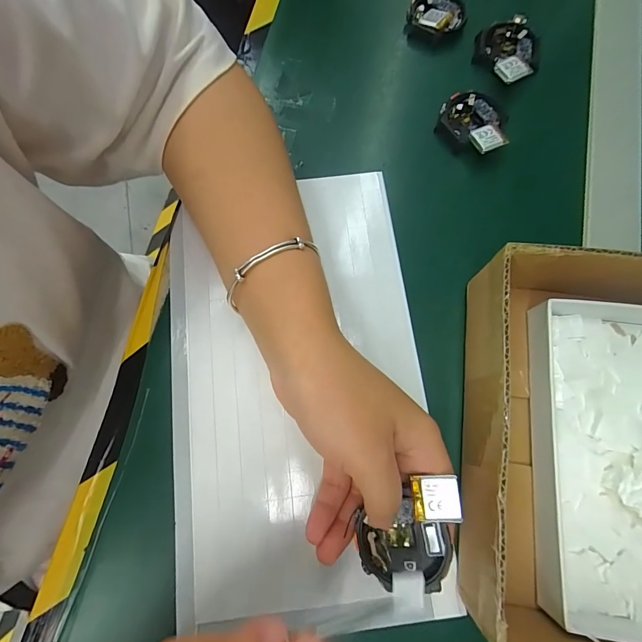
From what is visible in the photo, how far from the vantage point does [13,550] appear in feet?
0.807

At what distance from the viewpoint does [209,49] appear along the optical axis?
0.208 m

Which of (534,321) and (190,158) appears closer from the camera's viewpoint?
(190,158)

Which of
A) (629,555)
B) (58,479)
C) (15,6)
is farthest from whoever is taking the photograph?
(58,479)

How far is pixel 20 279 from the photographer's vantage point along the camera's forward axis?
0.193 m

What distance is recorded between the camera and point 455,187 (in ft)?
1.007

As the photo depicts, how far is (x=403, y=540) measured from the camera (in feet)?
0.647

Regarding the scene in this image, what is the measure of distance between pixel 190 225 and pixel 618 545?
337 millimetres

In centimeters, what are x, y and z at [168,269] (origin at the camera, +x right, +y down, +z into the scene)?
(-11.3, -3.8, 26.6)

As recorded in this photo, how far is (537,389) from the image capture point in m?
0.232

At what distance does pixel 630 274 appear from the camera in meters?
0.208

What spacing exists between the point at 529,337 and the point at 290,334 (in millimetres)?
162

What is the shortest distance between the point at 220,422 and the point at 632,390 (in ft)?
0.872

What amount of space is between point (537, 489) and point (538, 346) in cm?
8.8

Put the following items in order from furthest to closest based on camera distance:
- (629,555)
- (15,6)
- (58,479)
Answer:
(58,479), (629,555), (15,6)

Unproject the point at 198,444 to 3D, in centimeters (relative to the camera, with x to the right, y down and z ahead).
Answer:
(-8.4, 8.4, 24.5)

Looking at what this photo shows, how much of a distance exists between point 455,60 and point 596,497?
1.139ft

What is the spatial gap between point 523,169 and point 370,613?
0.336m

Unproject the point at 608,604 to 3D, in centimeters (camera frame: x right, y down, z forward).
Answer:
(15.7, 15.4, 19.6)

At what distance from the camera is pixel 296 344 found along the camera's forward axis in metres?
0.184

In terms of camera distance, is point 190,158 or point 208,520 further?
point 208,520

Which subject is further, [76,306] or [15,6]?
[76,306]

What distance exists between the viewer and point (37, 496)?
0.264 m
